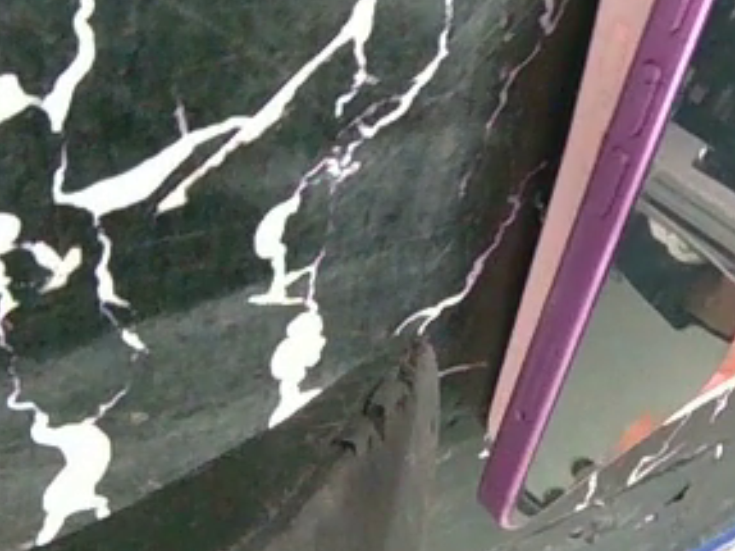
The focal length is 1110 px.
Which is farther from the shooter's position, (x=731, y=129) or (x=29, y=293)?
(x=731, y=129)

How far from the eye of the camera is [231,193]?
146 millimetres

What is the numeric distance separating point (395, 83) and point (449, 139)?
16mm

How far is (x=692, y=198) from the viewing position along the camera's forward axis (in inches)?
6.70

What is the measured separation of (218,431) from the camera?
0.581ft

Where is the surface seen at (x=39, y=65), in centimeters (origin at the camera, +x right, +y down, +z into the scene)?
(-3.2, -2.2, 12.1)

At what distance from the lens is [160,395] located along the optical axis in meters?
0.165

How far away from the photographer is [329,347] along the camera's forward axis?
0.177 metres

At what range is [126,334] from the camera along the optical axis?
0.153 m

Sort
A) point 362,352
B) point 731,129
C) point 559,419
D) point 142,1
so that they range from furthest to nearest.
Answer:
1. point 559,419
2. point 362,352
3. point 731,129
4. point 142,1

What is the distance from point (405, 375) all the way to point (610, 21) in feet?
0.180

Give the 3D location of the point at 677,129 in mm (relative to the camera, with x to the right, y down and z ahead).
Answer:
(44, -21, 152)

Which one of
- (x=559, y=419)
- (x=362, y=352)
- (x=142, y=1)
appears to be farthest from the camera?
(x=559, y=419)

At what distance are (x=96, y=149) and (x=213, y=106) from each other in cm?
1.4

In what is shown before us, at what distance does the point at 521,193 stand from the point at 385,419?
74 millimetres

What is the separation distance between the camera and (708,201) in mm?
175

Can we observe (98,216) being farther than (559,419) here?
No

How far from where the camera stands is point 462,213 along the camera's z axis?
0.174m

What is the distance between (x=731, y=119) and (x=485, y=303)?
0.181 ft

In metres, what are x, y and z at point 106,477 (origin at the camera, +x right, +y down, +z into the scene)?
(-0.036, 0.028, 0.170)

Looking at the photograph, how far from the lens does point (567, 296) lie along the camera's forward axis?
0.176m

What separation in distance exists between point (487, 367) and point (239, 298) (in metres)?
0.063

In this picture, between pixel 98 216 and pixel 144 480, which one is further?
pixel 144 480
